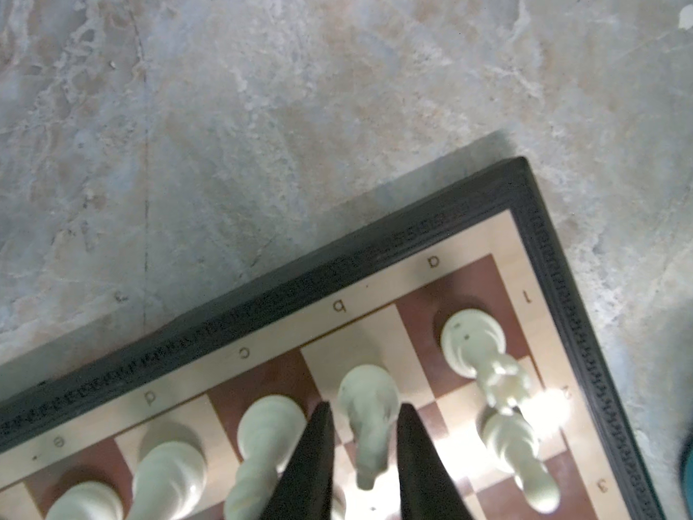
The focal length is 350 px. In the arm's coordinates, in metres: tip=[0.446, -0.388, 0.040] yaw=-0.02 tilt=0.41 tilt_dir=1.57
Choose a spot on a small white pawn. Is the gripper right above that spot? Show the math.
Small white pawn: at (368, 390)
Spot straight below the gripper: (360, 421)
Gap right in the image ≈ 0.002 m
Gap up in the image ≈ 0.004 m
Image right, in the arm's axes = (cos(yaw), sin(yaw)) = (cos(-0.02), sin(-0.02)) = (1.000, -0.020)
Image up, in the arm's axes = (-sin(yaw), cos(yaw)) = (0.020, 1.000)
Move = gap right * image right + gap up * image up = 0.002 * (1.000, -0.020) + 0.004 * (0.020, 1.000) = (0.002, 0.004) m
New position = tip + move = (0.446, -0.388) + (0.002, 0.004) = (0.448, -0.384) m
Length of the move = sqrt(0.002^2 + 0.004^2) = 0.004 m
Lined up (within 0.02 m)? 0.004 < 0.02, so yes
